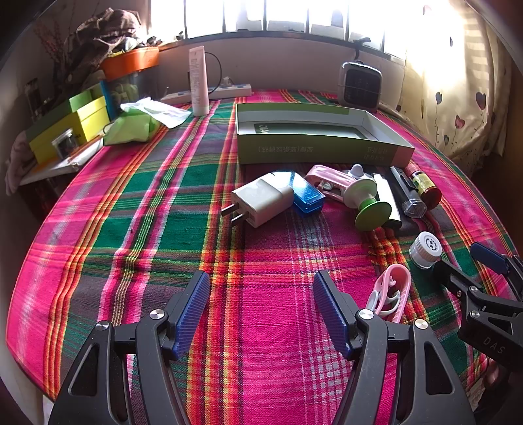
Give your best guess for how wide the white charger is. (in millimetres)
34 millimetres.
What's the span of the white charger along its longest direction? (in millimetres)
47 millimetres.
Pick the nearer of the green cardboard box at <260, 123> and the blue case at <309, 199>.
The blue case.
